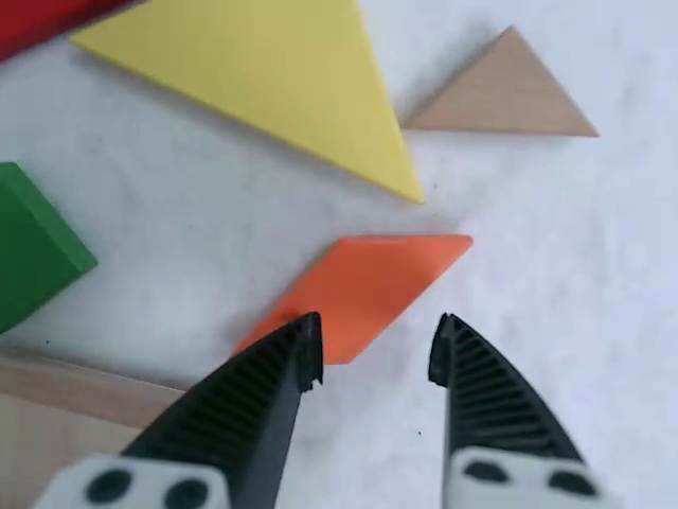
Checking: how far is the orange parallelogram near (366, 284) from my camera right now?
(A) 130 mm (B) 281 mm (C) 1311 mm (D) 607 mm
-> A
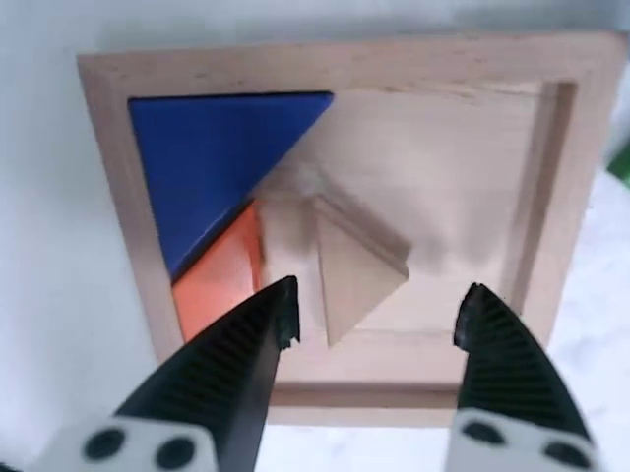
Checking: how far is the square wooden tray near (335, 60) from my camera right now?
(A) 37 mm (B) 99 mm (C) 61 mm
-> B
